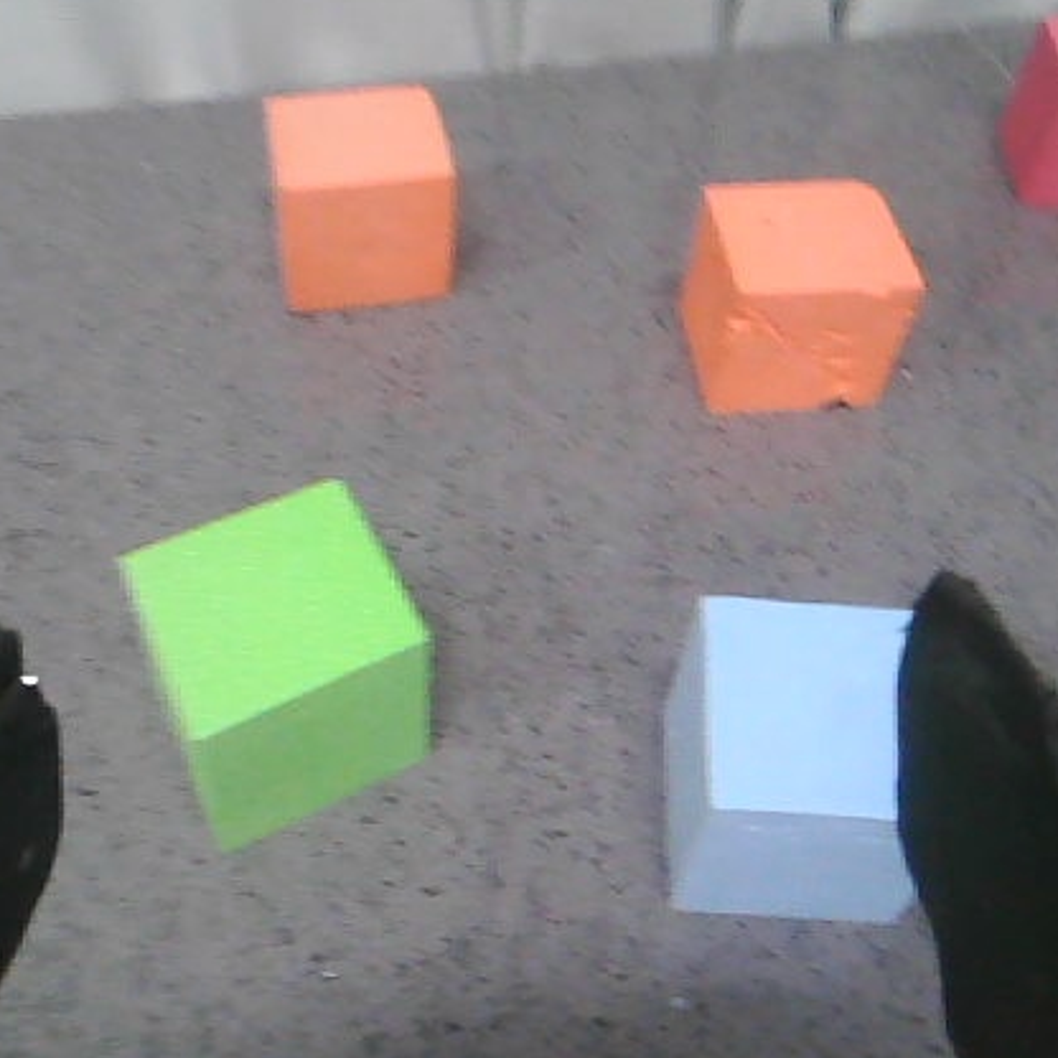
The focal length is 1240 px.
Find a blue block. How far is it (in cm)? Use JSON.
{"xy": [779, 721], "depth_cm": 29.9}
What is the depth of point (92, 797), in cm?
34.4
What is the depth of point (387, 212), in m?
0.446
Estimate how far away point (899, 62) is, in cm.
61.9
